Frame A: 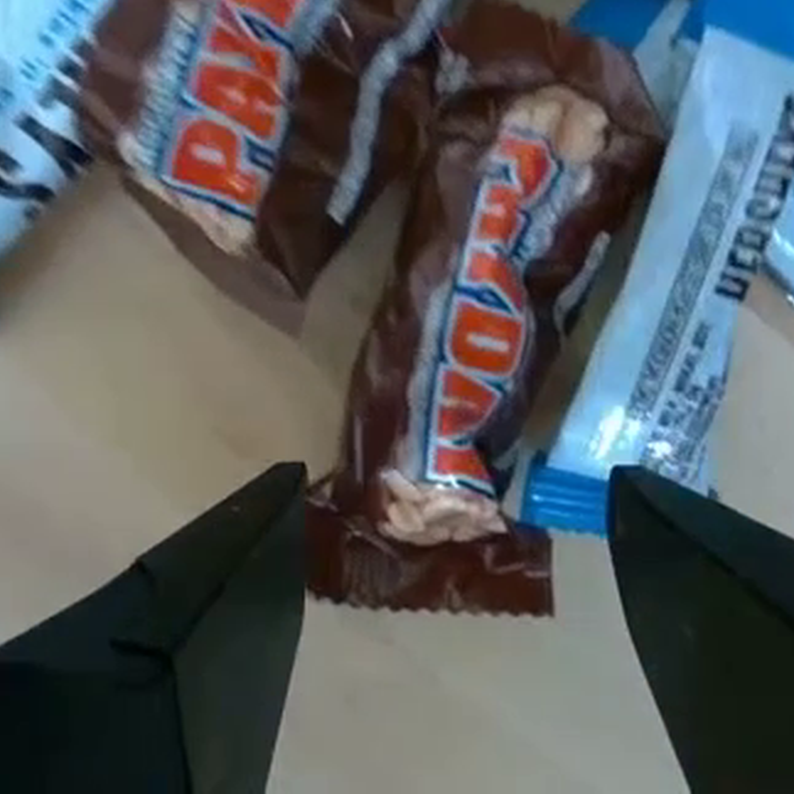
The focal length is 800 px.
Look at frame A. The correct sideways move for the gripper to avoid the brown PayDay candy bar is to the left.
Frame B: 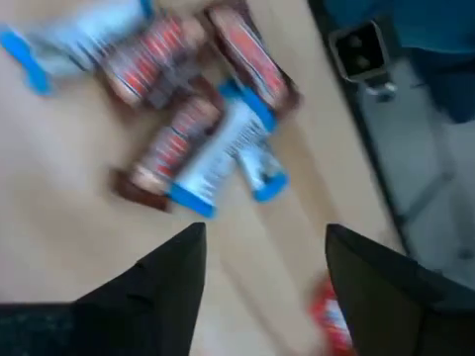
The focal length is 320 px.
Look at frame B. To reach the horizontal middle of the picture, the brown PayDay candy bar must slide right.
